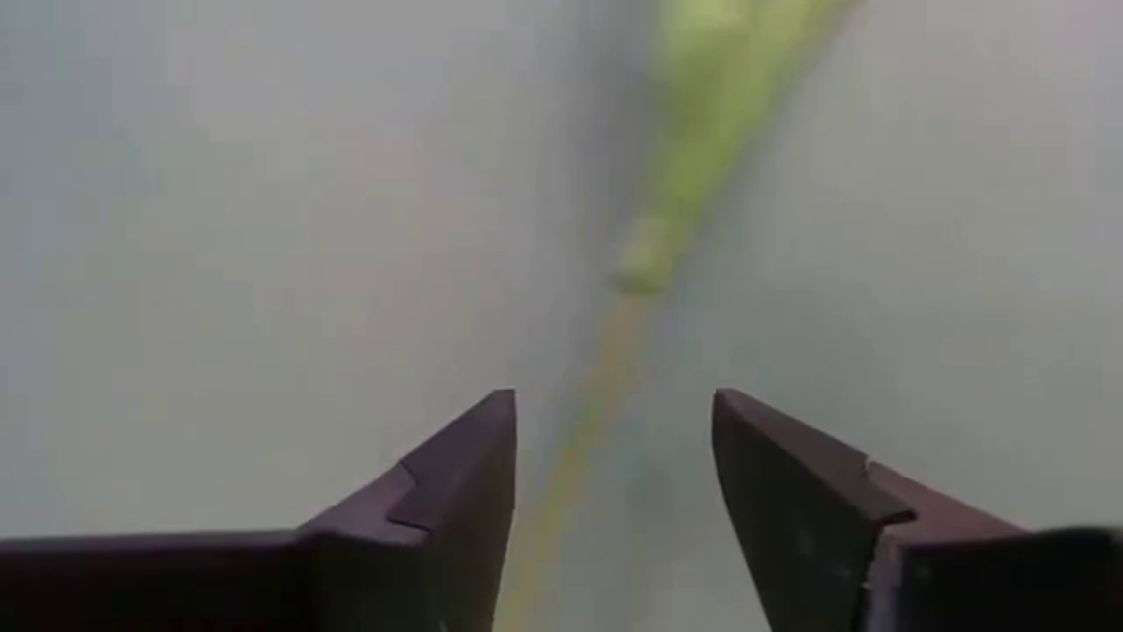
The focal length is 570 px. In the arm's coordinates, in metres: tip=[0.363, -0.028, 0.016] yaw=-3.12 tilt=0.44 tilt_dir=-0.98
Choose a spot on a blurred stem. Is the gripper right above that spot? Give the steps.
Blurred stem: pixel (595, 413)
Going straight down, the gripper lands at: (642, 399)
Offset right in the image ≈ -0.010 m
Offset up in the image ≈ -0.004 m
Image right, in the arm's axes = (cos(yaw), sin(yaw)) = (cos(-3.12), sin(-3.12)) = (-1.000, -0.022)
Image up, in the arm's axes = (-sin(yaw), cos(yaw)) = (0.022, -1.000)
Move = offset right * image right + offset up * image up = -0.010 * (-1.000, -0.022) + (-0.004) * (0.022, -1.000) = (0.010, 0.004) m
Target = tip + move = (0.363, -0.028) + (0.010, 0.004) = (0.373, -0.024) m
Length of the move = sqrt(0.010^2 + 0.004^2) = 0.011 m
Lined up (within 0.02 m)? 0.011 < 0.02, so yes
